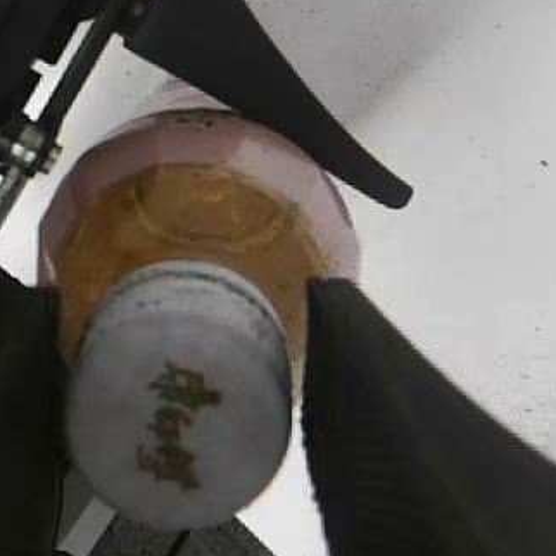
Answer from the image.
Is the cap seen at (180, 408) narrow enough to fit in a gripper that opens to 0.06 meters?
Yes
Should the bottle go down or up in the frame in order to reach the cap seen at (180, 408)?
Down
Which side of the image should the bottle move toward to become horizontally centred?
Right
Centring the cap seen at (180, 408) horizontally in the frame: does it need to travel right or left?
Right
